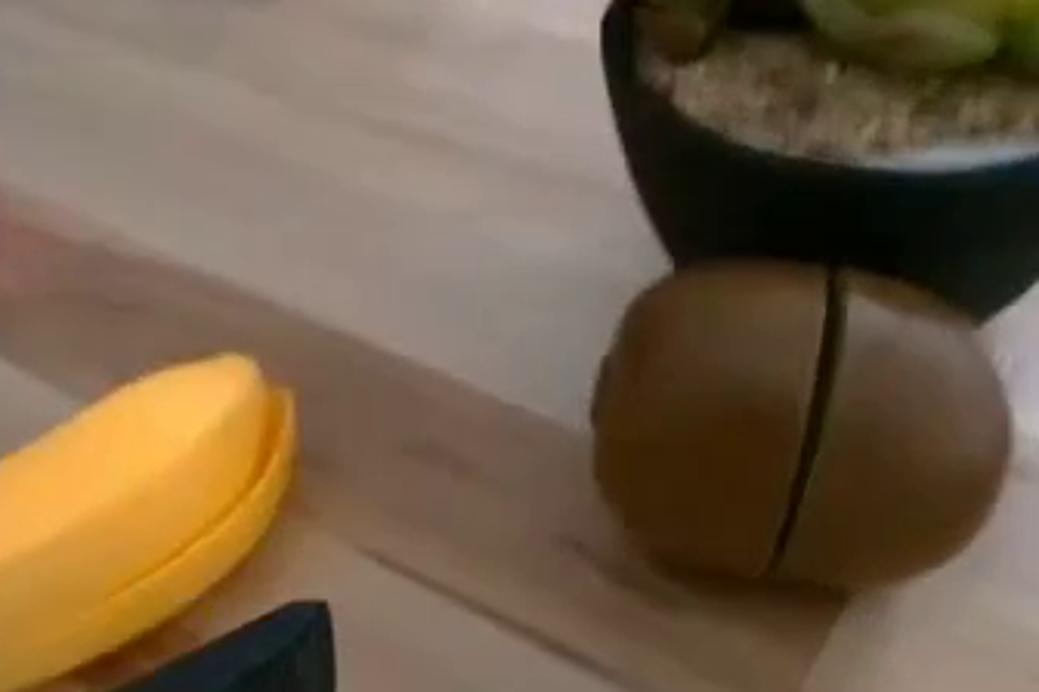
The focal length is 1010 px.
i wonder if the brown kiwi is wider than 4 inches
True or false?

False

